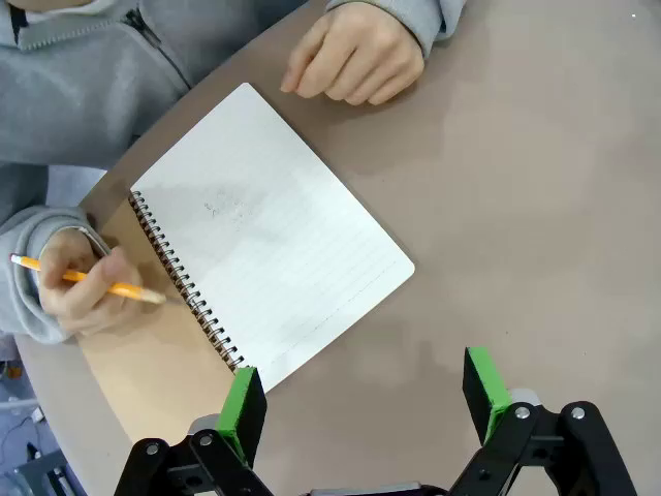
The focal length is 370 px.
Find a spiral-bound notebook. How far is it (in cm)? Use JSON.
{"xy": [276, 258], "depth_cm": 26.1}
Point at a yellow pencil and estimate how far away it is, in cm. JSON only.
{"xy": [125, 289], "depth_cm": 22.9}
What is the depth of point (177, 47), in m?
0.287
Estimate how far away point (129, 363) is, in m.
0.277
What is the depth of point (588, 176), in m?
0.222
